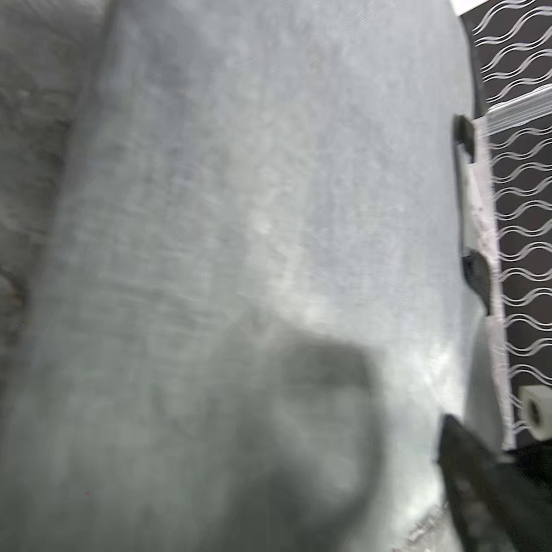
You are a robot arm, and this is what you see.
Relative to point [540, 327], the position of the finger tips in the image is lower.
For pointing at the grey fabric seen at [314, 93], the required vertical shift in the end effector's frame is up.
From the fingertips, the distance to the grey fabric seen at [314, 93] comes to 98 mm.
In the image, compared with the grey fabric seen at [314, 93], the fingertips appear lower.
